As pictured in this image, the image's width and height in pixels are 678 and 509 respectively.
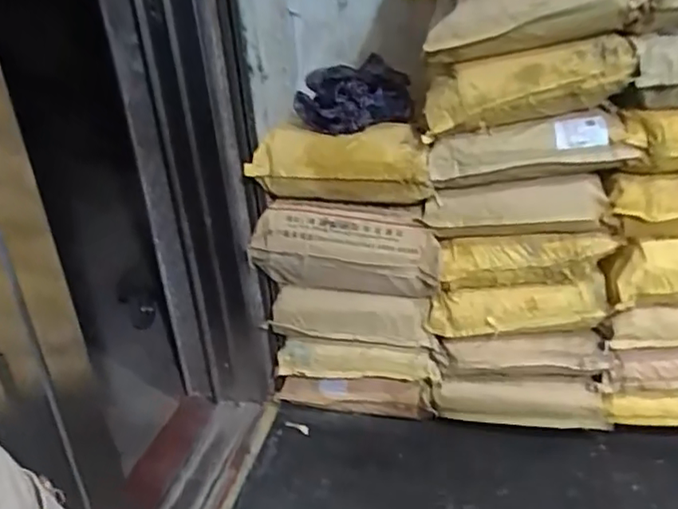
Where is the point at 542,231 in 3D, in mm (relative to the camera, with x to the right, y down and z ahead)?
(462, -52, 1338)

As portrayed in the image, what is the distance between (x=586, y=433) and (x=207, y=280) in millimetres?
993

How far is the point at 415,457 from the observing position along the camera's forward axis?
1.425 metres

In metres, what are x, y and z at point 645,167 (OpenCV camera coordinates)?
(0.647, -0.182, 1.244)

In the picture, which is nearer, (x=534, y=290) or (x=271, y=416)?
(x=534, y=290)

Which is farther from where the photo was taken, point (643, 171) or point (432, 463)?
point (432, 463)

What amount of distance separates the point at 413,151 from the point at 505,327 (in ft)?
1.541

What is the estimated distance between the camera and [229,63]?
4.235 feet

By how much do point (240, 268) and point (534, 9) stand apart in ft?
2.890

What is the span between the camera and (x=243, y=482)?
4.689 ft

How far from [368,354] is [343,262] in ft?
0.836

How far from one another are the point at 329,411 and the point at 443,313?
0.428 meters

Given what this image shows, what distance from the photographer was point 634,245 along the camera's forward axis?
49.89 inches

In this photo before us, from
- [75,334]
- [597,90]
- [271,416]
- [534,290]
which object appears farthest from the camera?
[271,416]

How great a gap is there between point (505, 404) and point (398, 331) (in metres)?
0.319

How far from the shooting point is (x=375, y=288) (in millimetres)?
1436

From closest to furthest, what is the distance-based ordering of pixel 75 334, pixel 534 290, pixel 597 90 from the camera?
1. pixel 75 334
2. pixel 597 90
3. pixel 534 290

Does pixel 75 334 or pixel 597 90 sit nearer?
pixel 75 334

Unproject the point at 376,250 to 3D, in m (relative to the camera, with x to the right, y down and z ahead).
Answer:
(0.088, -0.008, 1.392)

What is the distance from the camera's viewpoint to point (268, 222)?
1.413 meters

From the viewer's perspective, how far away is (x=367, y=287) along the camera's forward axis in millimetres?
1437

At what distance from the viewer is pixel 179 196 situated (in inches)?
55.77

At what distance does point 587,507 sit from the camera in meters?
1.257
